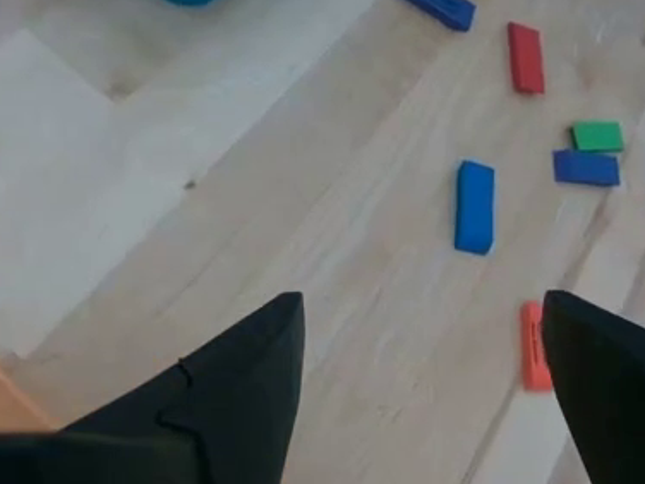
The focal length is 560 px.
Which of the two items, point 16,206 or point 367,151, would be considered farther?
point 367,151

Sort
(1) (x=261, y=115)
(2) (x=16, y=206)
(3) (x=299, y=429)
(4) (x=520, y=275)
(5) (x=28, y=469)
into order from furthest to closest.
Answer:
1. (4) (x=520, y=275)
2. (1) (x=261, y=115)
3. (3) (x=299, y=429)
4. (2) (x=16, y=206)
5. (5) (x=28, y=469)

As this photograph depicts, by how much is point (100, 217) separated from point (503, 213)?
20.8 cm

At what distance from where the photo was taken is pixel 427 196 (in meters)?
0.294

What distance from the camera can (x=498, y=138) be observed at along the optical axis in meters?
0.321

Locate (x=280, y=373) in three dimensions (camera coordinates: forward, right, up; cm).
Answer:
(8.8, -0.6, -2.0)

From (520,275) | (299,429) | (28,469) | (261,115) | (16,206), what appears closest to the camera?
(28,469)

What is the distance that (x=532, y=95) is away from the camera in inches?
13.30

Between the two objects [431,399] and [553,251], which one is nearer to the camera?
[431,399]

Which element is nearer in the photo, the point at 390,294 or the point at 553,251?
the point at 390,294

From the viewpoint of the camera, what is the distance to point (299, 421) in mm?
247

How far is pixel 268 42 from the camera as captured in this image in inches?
10.98

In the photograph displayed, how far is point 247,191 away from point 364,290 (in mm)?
73

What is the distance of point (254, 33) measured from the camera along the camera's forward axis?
0.909 feet

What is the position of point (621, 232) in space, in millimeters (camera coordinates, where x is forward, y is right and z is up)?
(342, 194, 6)

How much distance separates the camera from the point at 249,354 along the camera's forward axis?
7.9 cm

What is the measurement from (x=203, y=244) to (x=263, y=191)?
0.123ft

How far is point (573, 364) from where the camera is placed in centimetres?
9.0

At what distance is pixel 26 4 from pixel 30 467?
10.12 inches

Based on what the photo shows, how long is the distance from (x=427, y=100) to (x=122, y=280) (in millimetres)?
184

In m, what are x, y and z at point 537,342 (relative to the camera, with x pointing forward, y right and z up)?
(0.295, 0.118, -0.055)

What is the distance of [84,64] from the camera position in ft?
0.806

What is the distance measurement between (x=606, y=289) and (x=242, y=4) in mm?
265
